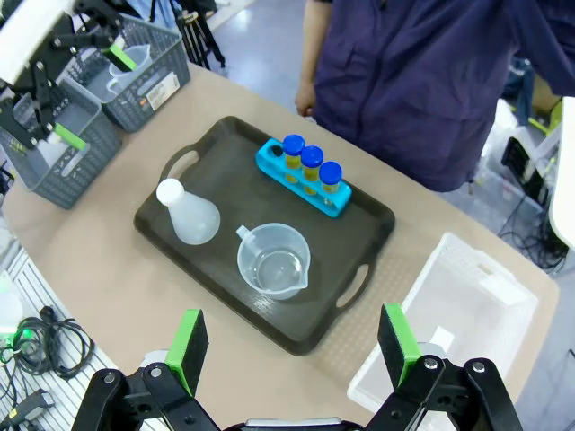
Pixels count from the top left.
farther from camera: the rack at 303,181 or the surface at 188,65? Out of the rack at 303,181 and the surface at 188,65, the one further from the camera is the surface at 188,65.
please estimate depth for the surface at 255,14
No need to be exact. Along the camera's viewing axis, the surface at 255,14 is 213 cm out.
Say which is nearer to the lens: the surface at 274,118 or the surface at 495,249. Looking at the surface at 274,118 and the surface at 495,249, the camera sits closer to the surface at 495,249.
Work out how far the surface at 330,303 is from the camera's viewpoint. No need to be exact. The surface at 330,303 lies at roughly 51 cm from the camera.
